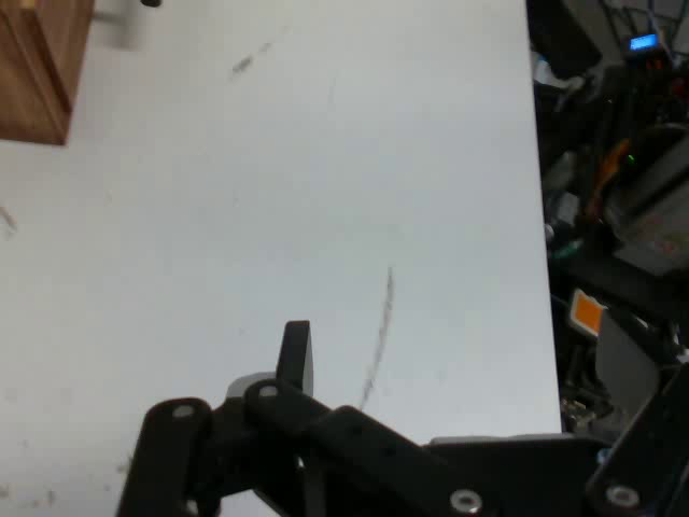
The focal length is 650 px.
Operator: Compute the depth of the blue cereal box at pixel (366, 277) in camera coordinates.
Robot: Blue cereal box not found
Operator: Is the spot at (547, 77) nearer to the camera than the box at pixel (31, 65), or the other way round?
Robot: The box at pixel (31, 65)
